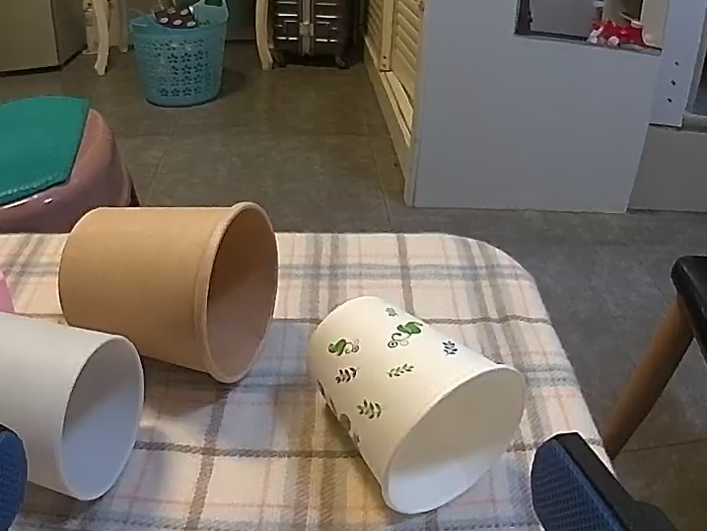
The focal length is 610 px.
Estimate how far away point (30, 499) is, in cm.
23.9
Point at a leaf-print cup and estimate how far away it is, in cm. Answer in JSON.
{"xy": [427, 410], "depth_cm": 20.2}
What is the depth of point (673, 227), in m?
1.388
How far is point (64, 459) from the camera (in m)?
0.225
